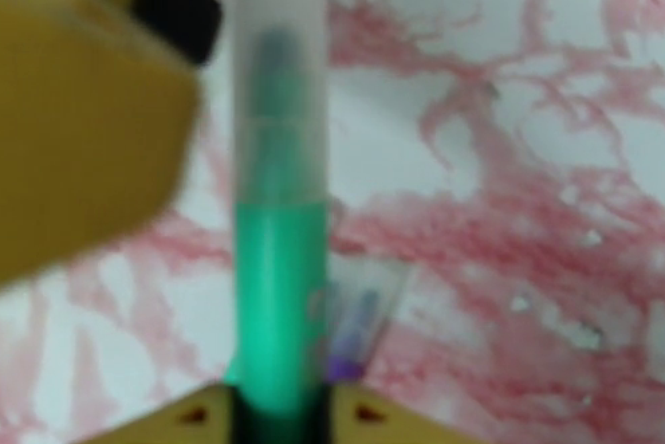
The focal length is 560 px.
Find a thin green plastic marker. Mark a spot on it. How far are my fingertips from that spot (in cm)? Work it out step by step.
Where the fingertips would meet: pixel (300, 417), depth ~ 9.0 cm
Thin green plastic marker: pixel (278, 0), depth ~ 8.4 cm
Ahead = object depth - fingertip depth = 8.4 - 9.0 = -0.6 cm
Right of the fingertips ~ -0.4 cm
Down from the fingertips ~ -7.0 cm
Distance = sqrt(ahead**2 + right**2 + down**2) = sqrt((-0.6)**2 + (-0.4)**2 + (-7.0)**2) = 7.0 cm
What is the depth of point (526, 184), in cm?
19.9
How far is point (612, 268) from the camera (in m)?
0.174
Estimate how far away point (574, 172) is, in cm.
19.4
